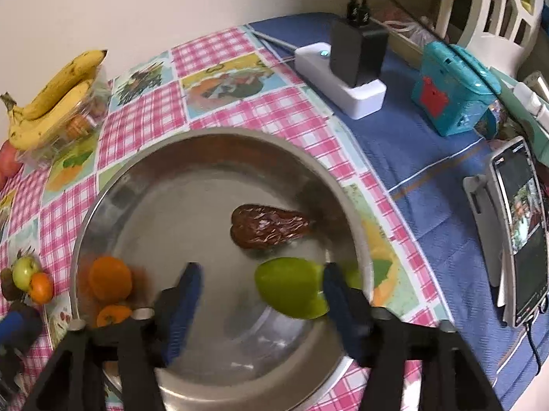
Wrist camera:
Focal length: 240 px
Input: Suppose a robot drags the wide round steel bowl at (x=136, y=187) a little to the left. Relative to the image, is that toward the centre or away from the centre?
Output: away from the centre
Input: Suppose the camera faces due south. Is the black adapter on the east or west side of the wrinkled dark brown pear-shaped fruit at (x=267, y=226)?
Output: west
Input: If you cut the picture in two and binned the half without the part of the wide round steel bowl at (x=136, y=187), which half, right or left, did you bin?
Output: right
Input: With a barrier placed midway between the black adapter and the wrinkled dark brown pear-shaped fruit at (x=267, y=226), which side of it in the image, left or right, would the arm reach to grab the black adapter?
Output: right
